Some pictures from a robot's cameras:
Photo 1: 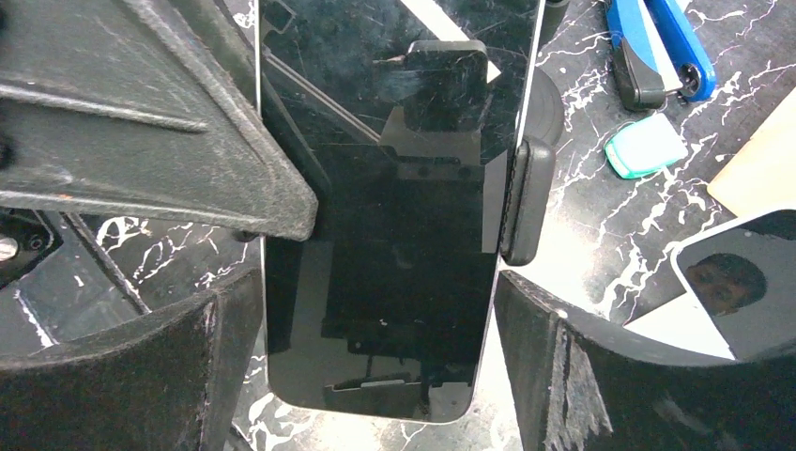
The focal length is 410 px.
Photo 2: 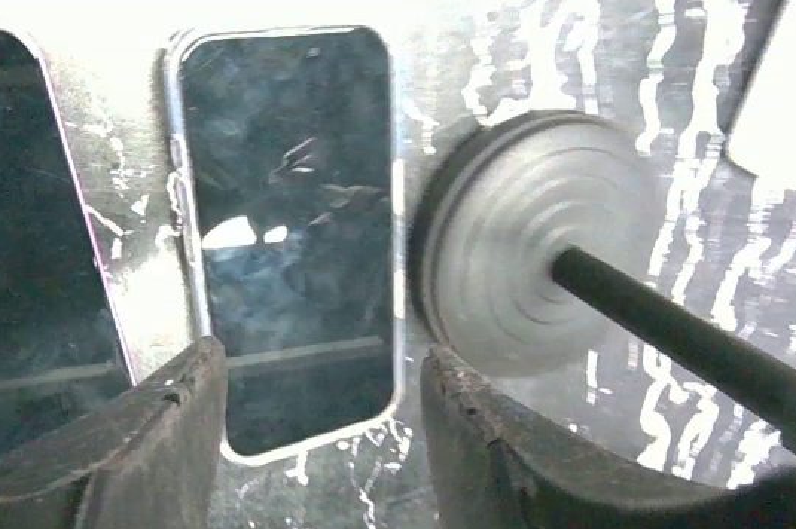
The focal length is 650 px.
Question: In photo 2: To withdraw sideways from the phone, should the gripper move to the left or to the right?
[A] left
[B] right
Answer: B

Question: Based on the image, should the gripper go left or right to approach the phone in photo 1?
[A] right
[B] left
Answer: A

